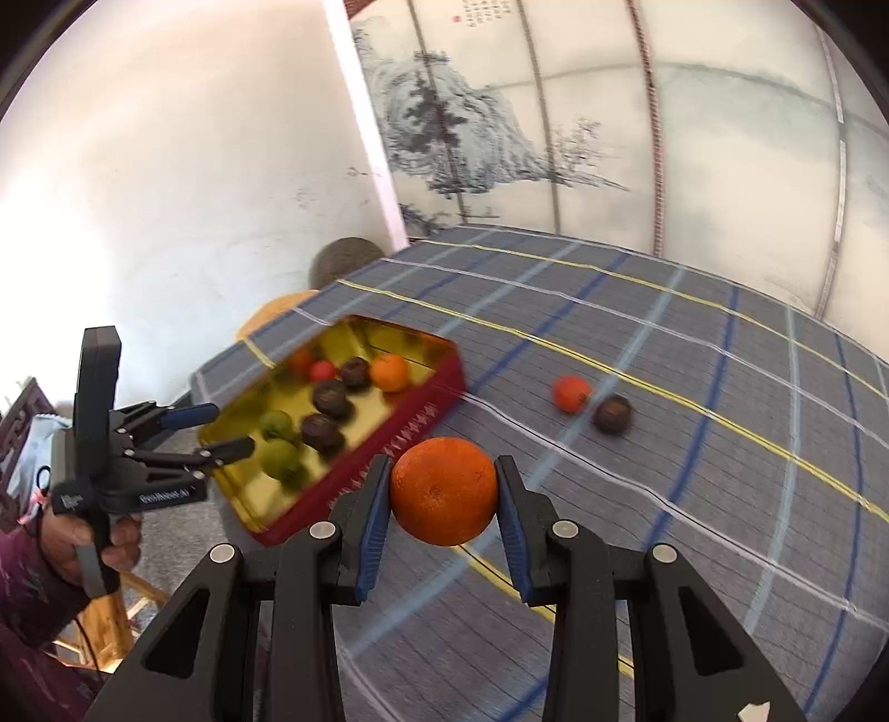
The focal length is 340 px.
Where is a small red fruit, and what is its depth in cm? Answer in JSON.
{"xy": [570, 394], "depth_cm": 27.0}
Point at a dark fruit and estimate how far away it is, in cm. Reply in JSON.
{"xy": [612, 413], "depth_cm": 24.8}
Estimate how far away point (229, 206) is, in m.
1.255
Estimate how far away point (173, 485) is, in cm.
15.8
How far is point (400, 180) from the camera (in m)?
1.602
